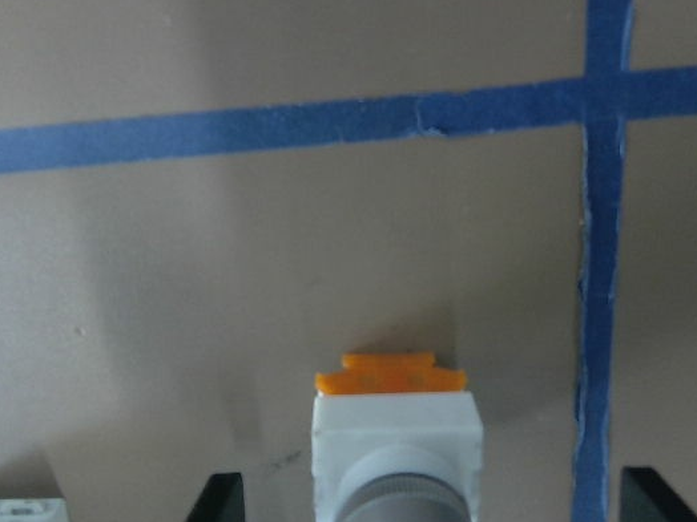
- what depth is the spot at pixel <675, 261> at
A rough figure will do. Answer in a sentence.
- Measured from the camera, the spot at pixel <675, 261> is 151 millimeters away.
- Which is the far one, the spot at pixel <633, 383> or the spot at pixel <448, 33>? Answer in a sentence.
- Between the spot at pixel <633, 383> and the spot at pixel <448, 33>, the greater distance from the camera belongs to the spot at pixel <633, 383>.
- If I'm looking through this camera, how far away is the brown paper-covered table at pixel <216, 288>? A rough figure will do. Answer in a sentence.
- Judging by eye, the brown paper-covered table at pixel <216, 288> is 155 millimeters from the camera.
